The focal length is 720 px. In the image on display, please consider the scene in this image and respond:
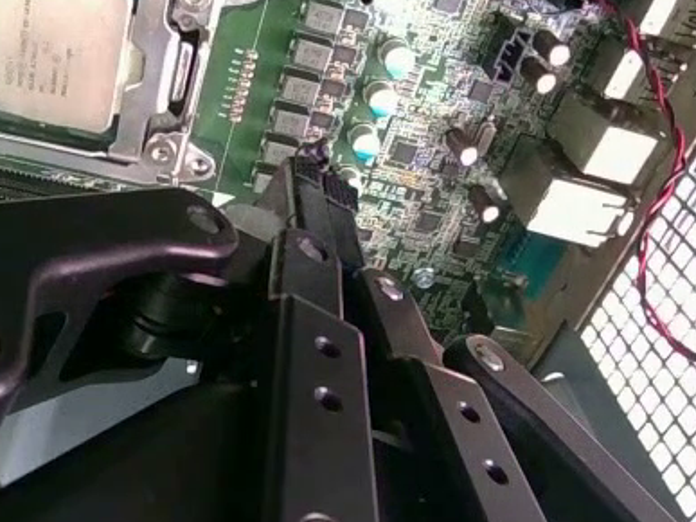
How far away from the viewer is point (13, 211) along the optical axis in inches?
3.48

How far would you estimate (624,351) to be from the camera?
198 millimetres

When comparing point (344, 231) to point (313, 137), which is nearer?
point (344, 231)

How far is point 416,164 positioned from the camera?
221 millimetres

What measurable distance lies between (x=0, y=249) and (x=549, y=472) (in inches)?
3.23

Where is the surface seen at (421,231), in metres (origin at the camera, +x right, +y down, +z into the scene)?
(0.023, -0.010, 0.235)

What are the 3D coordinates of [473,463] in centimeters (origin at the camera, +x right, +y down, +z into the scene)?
(1.5, 2.4, 8.8)

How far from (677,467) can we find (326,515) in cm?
13.2

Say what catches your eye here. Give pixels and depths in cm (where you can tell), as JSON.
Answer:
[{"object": "silver cpu cover", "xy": [184, 27], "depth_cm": 18.3}, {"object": "red wire", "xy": [669, 186]}]

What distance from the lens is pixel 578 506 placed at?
104 mm

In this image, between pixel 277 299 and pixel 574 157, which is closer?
pixel 277 299

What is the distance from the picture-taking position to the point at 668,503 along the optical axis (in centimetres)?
17.4

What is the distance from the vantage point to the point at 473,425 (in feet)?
0.317

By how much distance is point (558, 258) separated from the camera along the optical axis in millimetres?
231

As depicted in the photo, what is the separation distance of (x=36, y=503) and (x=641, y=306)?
169 millimetres

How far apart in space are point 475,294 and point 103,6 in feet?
0.485

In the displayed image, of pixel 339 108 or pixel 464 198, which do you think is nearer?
pixel 339 108

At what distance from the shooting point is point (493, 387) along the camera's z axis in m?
0.117
